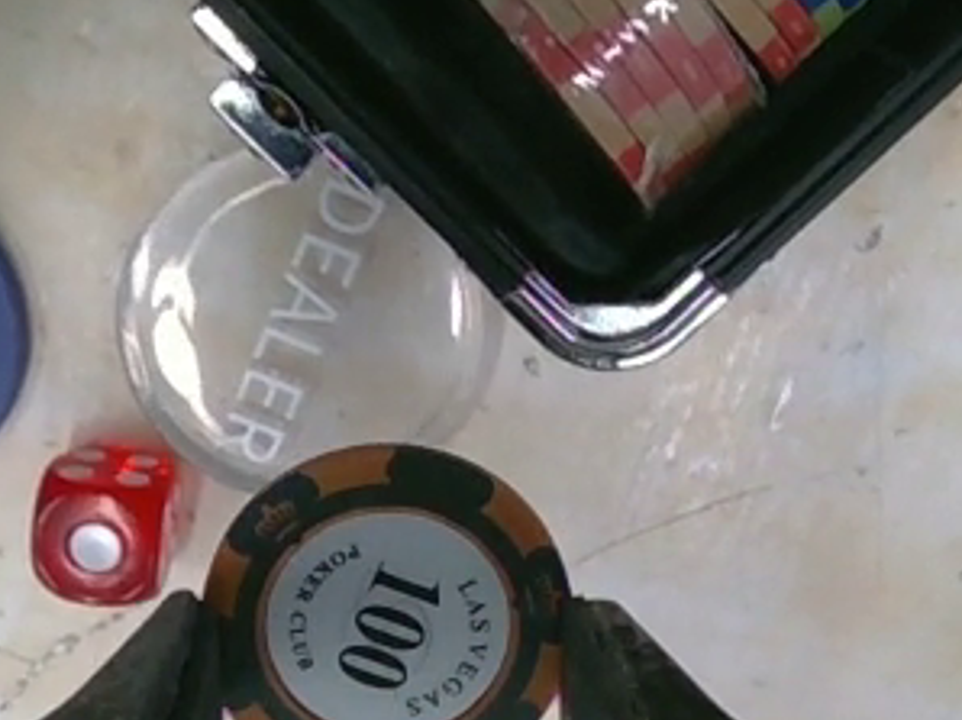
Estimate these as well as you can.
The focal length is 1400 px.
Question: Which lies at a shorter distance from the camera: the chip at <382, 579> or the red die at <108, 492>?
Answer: The closer one is the chip.

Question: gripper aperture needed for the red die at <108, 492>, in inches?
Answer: Something like 0.7 in.

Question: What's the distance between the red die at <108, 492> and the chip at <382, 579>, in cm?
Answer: About 5.5 cm, straight-line.

